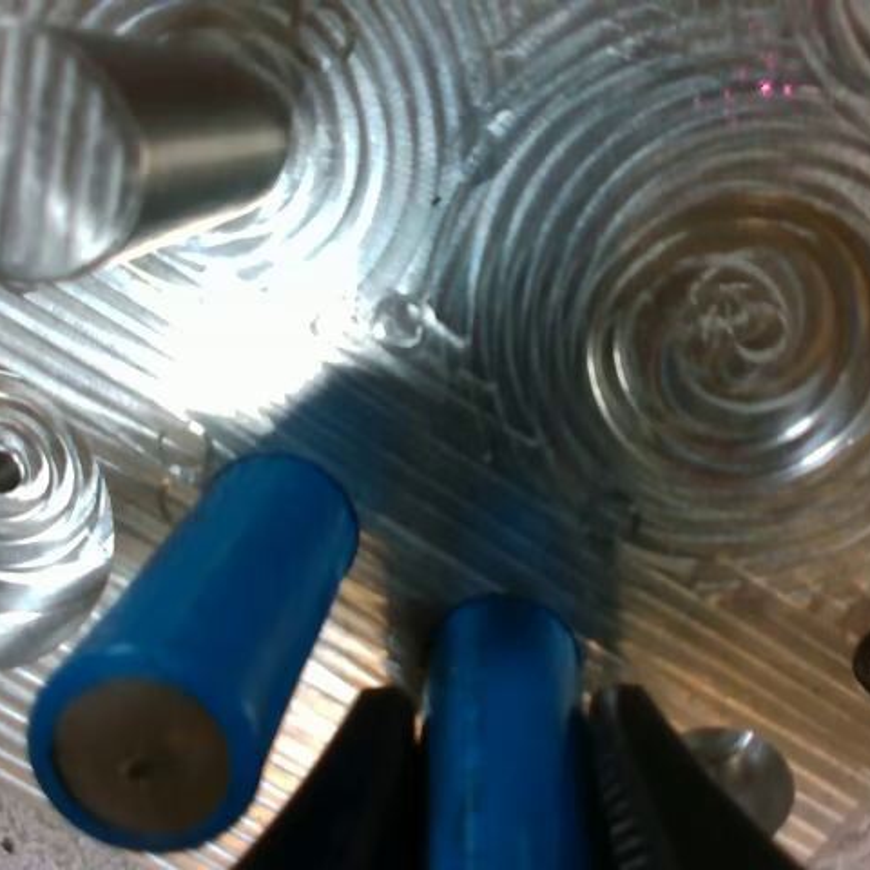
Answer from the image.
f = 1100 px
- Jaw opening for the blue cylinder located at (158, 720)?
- Roughly 1.7 cm.
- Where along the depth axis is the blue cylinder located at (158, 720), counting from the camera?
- Roughly 8.3 cm.
